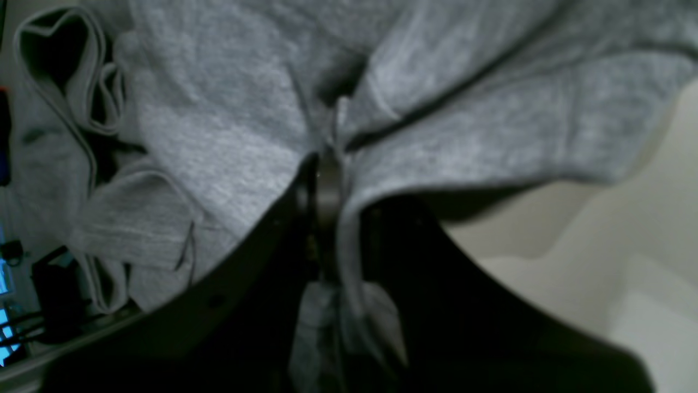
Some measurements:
What depth does the camera see point (691, 322) at (cm)?
~7.7 centimeters.
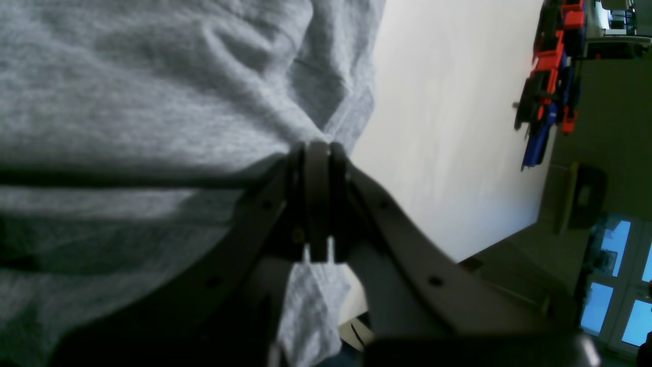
What depth does the camera see point (396, 61) at (cm)?
~22.8 centimeters.
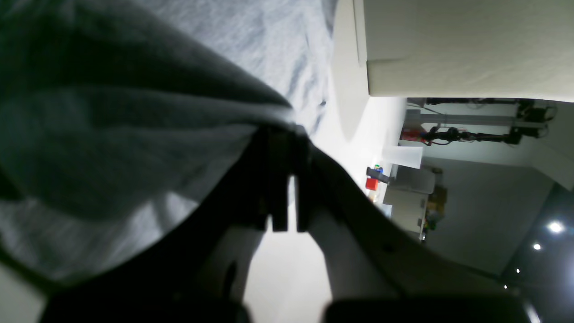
What depth does the camera see point (563, 43) at (cm)?
~45.9 centimeters.
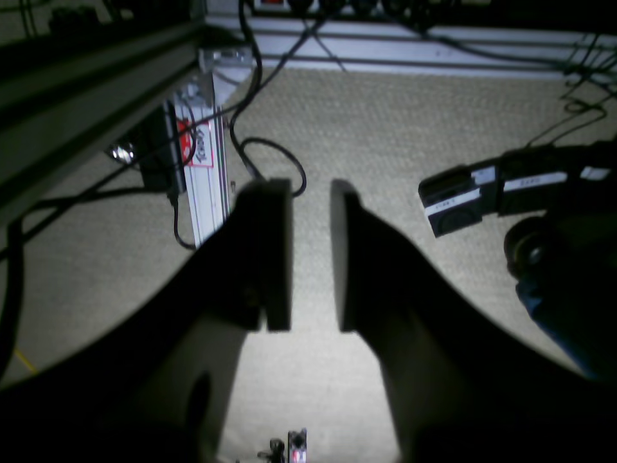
What depth does the camera see point (123, 71) at (cm)?
~28.3 centimeters.
